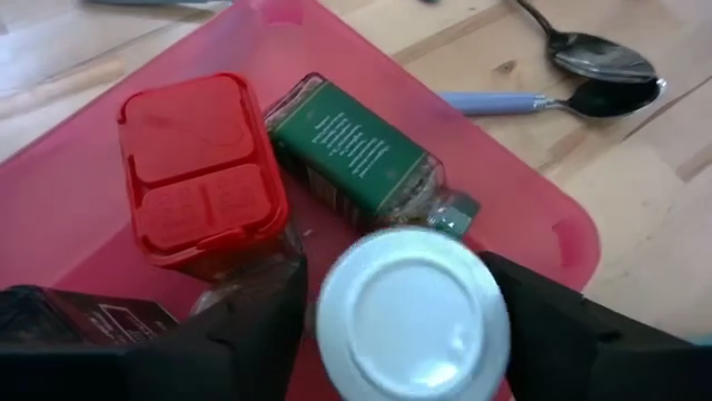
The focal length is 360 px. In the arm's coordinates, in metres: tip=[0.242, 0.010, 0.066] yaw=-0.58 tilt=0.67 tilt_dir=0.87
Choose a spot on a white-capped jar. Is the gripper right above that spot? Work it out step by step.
White-capped jar: pixel (412, 318)
Spot straight below the gripper: (392, 266)
Gap right in the image ~ -0.001 m
Gap up in the image ~ -0.015 m
Image right, in the arm's axes = (cos(yaw), sin(yaw)) = (cos(-0.58), sin(-0.58)) = (0.836, -0.548)
Image up, in the arm's axes = (-sin(yaw), cos(yaw)) = (0.548, 0.836)
Move = gap right * image right + gap up * image up = -0.001 * (0.836, -0.548) + (-0.015) * (0.548, 0.836) = (-0.009, -0.012) m
Goal = tip + move = (0.242, 0.010) + (-0.009, -0.012) = (0.233, -0.002) m
Distance to move = sqrt((-0.009)**2 + (-0.012)**2) = 0.015 m
Lined up (within 0.02 m)? 0.015 < 0.02, so yes
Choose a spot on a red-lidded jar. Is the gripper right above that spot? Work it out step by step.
Red-lidded jar: pixel (201, 167)
Spot straight below the gripper: (392, 266)
Gap right in the image ~ -0.060 m
Gap up in the image ~ 0.031 m
Image right, in the arm's axes = (cos(yaw), sin(yaw)) = (cos(-0.58), sin(-0.58)) = (0.836, -0.548)
Image up, in the arm's axes = (-sin(yaw), cos(yaw)) = (0.548, 0.836)
Move = gap right * image right + gap up * image up = -0.060 * (0.836, -0.548) + 0.031 * (0.548, 0.836) = (-0.033, 0.059) m
Goal = tip + move = (0.242, 0.010) + (-0.033, 0.059) = (0.209, 0.069) m
Distance to move = sqrt((-0.033)**2 + 0.059**2) = 0.068 m
Lined up (within 0.02 m)? 0.068 >= 0.02, so no
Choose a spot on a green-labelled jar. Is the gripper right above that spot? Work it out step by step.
Green-labelled jar: pixel (356, 150)
Spot straight below the gripper: (392, 266)
Gap right in the image ~ -0.008 m
Gap up in the image ~ 0.058 m
Image right, in the arm's axes = (cos(yaw), sin(yaw)) = (cos(-0.58), sin(-0.58)) = (0.836, -0.548)
Image up, in the arm's axes = (-sin(yaw), cos(yaw)) = (0.548, 0.836)
Move = gap right * image right + gap up * image up = -0.008 * (0.836, -0.548) + 0.058 * (0.548, 0.836) = (0.025, 0.053) m
Goal = tip + move = (0.242, 0.010) + (0.025, 0.053) = (0.267, 0.063) m
Distance to move = sqrt(0.025**2 + 0.053**2) = 0.059 m
Lined up (within 0.02 m)? 0.059 >= 0.02, so no
